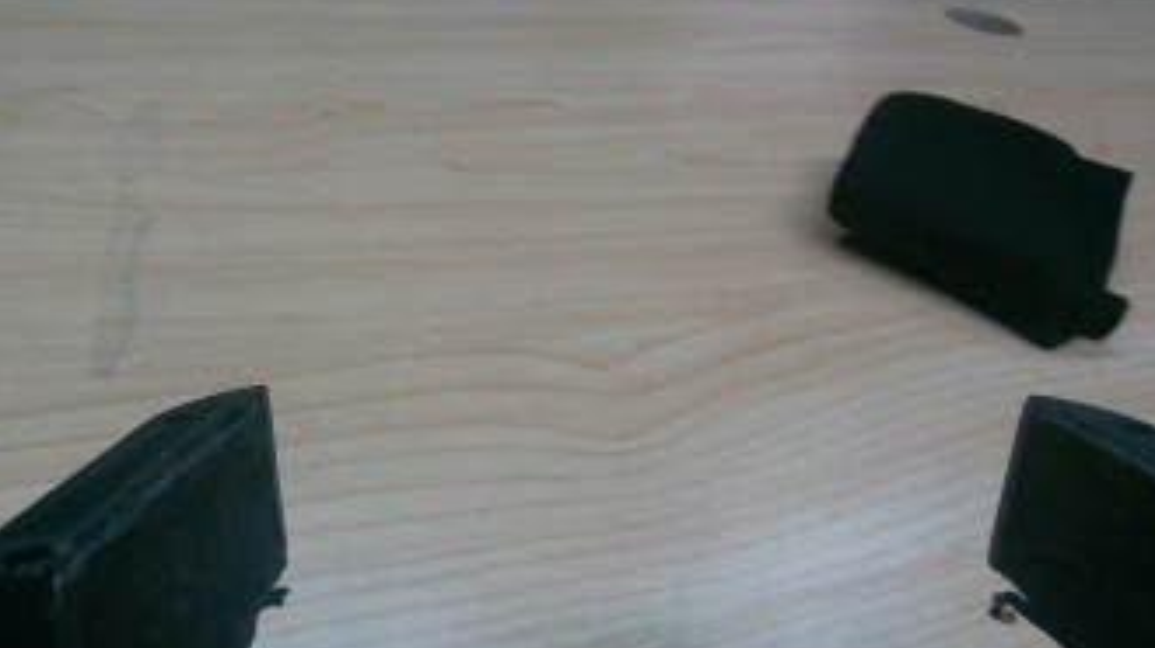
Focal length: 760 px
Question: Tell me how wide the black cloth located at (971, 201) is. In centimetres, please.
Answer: 8.6 cm

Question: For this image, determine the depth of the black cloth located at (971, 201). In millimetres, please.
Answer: 236 mm

